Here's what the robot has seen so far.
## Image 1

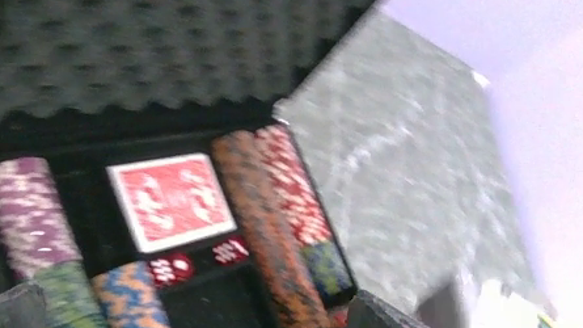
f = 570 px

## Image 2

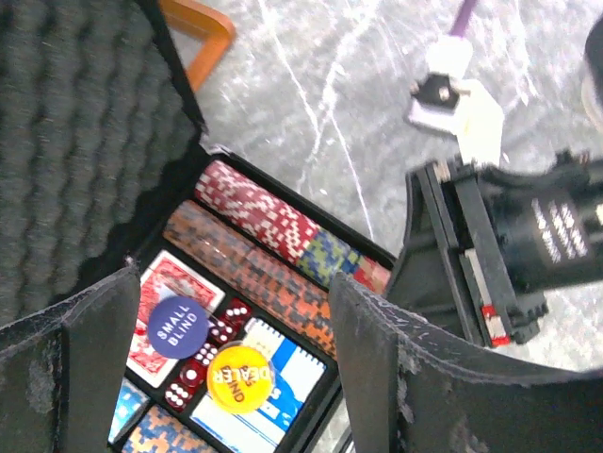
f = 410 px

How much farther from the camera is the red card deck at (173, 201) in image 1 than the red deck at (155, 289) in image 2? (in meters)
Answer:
0.087 m
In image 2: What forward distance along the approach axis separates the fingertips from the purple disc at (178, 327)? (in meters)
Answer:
around 0.058 m
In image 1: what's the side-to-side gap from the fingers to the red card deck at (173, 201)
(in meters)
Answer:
0.027 m to the left
